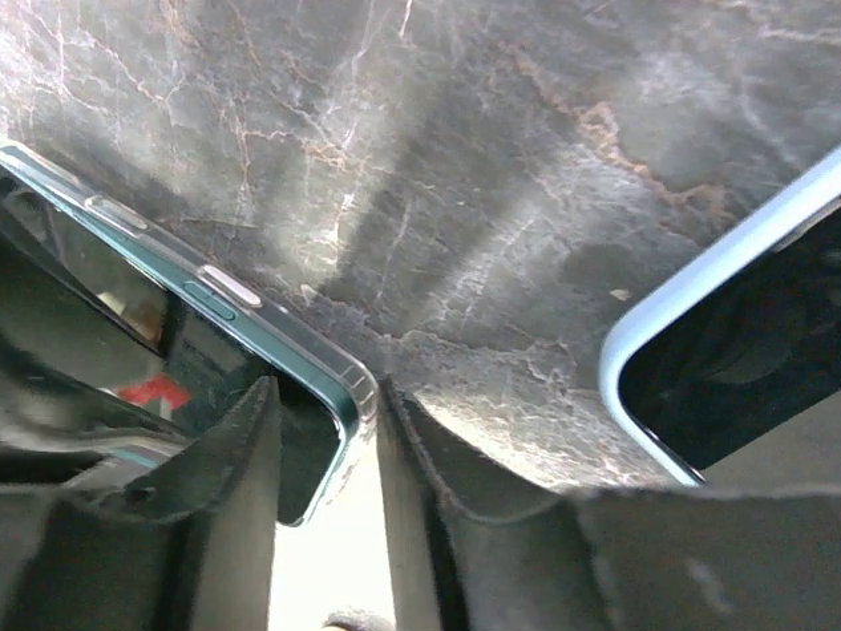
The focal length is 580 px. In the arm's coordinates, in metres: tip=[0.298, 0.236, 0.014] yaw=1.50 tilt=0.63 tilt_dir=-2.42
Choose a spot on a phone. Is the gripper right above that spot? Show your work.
Phone: pixel (752, 365)
Spot straight below the gripper: (331, 385)
Error right in the picture: about 0.084 m
Error up in the picture: about 0.032 m
Picture right, in the arm's axes = (cos(yaw), sin(yaw)) = (cos(1.50), sin(1.50)) = (0.071, 0.997)
Picture up, in the arm's axes = (-sin(yaw), cos(yaw)) = (-0.997, 0.071)
Move = error right * picture right + error up * picture up = 0.084 * (0.071, 0.997) + 0.032 * (-0.997, 0.071) = (-0.026, 0.086) m
New position = tip + move = (0.298, 0.236) + (-0.026, 0.086) = (0.272, 0.322) m
Length of the move = sqrt((-0.026)^2 + 0.086^2) = 0.090 m
Lined up (within 0.02 m)? 0.090 >= 0.02, so no
